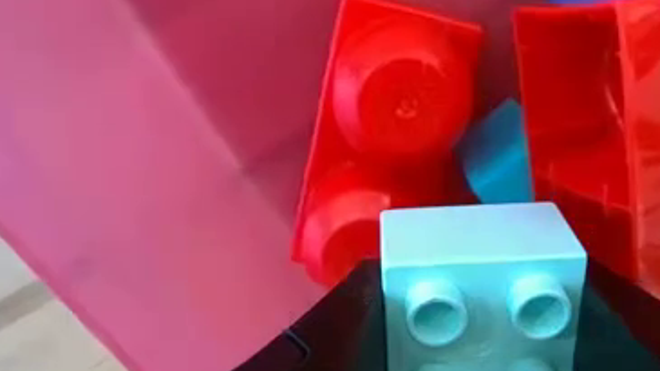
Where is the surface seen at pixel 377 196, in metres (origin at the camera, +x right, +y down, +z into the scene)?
(0.010, 0.002, 0.117)

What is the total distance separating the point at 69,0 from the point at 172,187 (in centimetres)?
4.9

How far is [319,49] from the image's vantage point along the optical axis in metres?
0.143

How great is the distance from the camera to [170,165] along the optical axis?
0.512 feet

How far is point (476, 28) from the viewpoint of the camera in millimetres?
120

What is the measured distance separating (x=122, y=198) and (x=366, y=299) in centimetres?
9.5

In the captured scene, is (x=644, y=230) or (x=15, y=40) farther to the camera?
(x=15, y=40)

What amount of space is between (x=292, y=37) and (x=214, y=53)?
19 millimetres

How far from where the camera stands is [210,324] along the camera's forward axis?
174 mm

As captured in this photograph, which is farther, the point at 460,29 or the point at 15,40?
the point at 15,40

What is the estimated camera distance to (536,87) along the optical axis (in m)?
0.106

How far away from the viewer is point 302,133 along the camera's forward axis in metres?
0.151

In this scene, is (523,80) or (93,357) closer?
(523,80)

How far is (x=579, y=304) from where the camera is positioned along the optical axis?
8.6 centimetres

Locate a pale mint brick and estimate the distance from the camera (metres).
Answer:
(481, 306), 0.089 metres

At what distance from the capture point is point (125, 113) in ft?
0.497

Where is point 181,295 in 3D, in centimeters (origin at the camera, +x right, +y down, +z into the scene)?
(-4.0, 3.0, 17.0)

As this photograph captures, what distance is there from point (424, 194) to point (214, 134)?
0.195 ft
